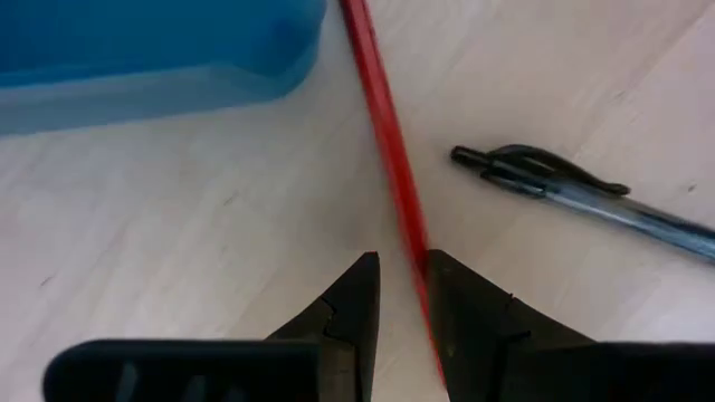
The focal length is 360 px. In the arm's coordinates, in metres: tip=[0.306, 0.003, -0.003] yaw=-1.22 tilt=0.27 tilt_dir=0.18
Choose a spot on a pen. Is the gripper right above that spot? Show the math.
Pen: pixel (522, 168)
Spot straight below the gripper: (393, 267)
Offset right in the image ~ 0.035 m
Offset up in the image ~ 0.030 m
Image right, in the arm's axes = (cos(yaw), sin(yaw)) = (cos(-1.22), sin(-1.22)) = (0.344, -0.939)
Image up, in the arm's axes = (-sin(yaw), cos(yaw)) = (0.939, 0.344)
Move = offset right * image right + offset up * image up = 0.035 * (0.344, -0.939) + 0.030 * (0.939, 0.344) = (0.040, -0.023) m
Goal = tip + move = (0.306, 0.003) + (0.040, -0.023) = (0.346, -0.020) m
Length of the move = sqrt(0.040**2 + (-0.023)**2) = 0.046 m
Lined up (within 0.02 m)? 0.046 >= 0.02, so no
